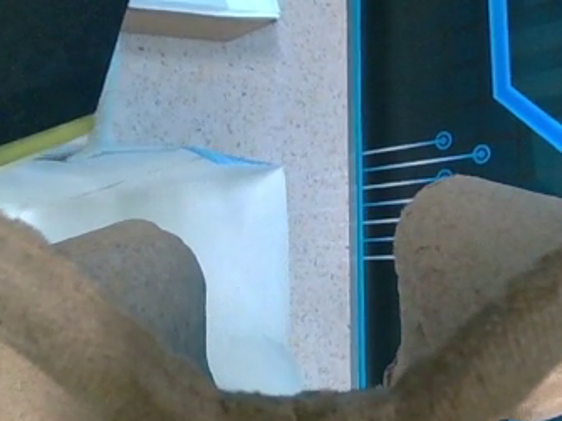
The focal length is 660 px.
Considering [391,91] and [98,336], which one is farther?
[391,91]

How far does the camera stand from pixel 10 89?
106 mm

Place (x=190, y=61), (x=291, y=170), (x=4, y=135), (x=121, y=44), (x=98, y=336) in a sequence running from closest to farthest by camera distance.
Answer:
(x=98, y=336) → (x=4, y=135) → (x=121, y=44) → (x=190, y=61) → (x=291, y=170)

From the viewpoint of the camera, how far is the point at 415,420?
0.065 m

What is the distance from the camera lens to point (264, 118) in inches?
22.98

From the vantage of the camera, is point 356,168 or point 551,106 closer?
point 551,106

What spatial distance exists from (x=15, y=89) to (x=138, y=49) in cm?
40.6

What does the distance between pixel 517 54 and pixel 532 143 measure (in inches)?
3.31

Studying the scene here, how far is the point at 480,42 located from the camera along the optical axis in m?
0.613

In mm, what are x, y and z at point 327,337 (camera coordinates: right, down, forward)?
(44, 119, 621)

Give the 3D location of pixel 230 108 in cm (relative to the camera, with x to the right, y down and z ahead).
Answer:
(-4.2, -8.7, 55.5)

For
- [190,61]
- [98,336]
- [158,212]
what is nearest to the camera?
[98,336]

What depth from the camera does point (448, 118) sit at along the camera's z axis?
0.631m

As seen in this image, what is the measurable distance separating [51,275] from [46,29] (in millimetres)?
53

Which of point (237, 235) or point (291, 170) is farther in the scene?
point (291, 170)

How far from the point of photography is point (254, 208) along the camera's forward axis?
0.208 m

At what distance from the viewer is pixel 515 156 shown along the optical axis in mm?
580

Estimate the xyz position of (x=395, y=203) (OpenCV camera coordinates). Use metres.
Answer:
(0.116, -0.007, 0.665)

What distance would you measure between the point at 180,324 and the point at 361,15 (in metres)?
0.667

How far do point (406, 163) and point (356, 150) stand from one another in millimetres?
54

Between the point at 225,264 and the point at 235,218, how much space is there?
14mm

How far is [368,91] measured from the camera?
0.696 meters

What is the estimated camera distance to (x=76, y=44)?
0.107 meters
